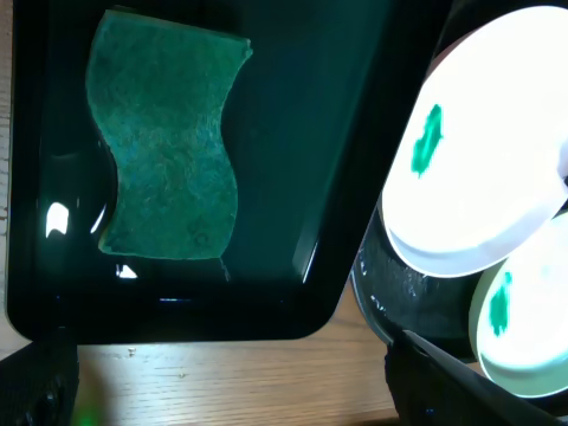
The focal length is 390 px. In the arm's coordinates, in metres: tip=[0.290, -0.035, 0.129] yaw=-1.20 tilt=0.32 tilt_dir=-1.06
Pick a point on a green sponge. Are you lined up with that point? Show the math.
Green sponge: at (166, 64)
Where the gripper would land: (162, 195)
Gap right in the image ≈ 0.004 m
Gap up in the image ≈ 0.061 m
Image right, in the arm's axes = (cos(yaw), sin(yaw)) = (cos(-1.20), sin(-1.20)) = (0.362, -0.932)
Image up, in the arm's axes = (-sin(yaw), cos(yaw)) = (0.932, 0.362)
Move = gap right * image right + gap up * image up = 0.004 * (0.362, -0.932) + 0.061 * (0.932, 0.362) = (0.058, 0.018) m
Target = tip + move = (0.290, -0.035) + (0.058, 0.018) = (0.348, -0.017) m
Distance to move = sqrt(0.058^2 + 0.018^2) = 0.061 m
Lined up (within 0.02 m)? 0.061 >= 0.02, so no
